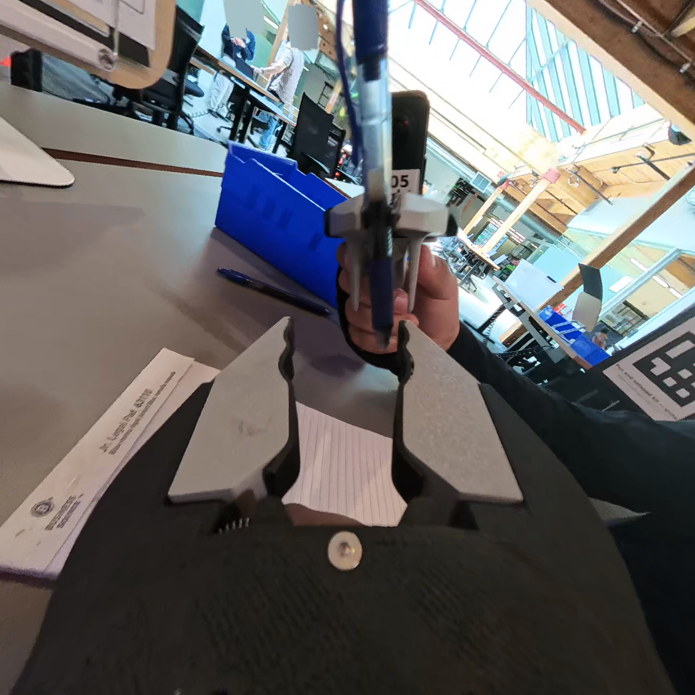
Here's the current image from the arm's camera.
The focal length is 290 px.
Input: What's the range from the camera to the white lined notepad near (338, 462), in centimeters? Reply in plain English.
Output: The range from the camera to the white lined notepad near (338, 462) is 21.8 cm.
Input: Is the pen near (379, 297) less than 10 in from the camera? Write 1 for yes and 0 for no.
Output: 1
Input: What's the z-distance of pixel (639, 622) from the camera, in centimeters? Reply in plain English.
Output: From the viewpoint of this photo, pixel (639, 622) is 4.5 cm away.
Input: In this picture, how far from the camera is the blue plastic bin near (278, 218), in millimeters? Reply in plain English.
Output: Relative to the camera, the blue plastic bin near (278, 218) sits at a depth of 365 mm.
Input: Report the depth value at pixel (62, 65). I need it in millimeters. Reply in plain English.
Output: Seen from the camera, pixel (62, 65) lies at a depth of 2706 mm.
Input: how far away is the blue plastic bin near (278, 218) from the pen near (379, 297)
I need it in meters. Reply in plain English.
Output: The vector from the pen near (379, 297) to the blue plastic bin near (278, 218) has a length of 0.288 m.
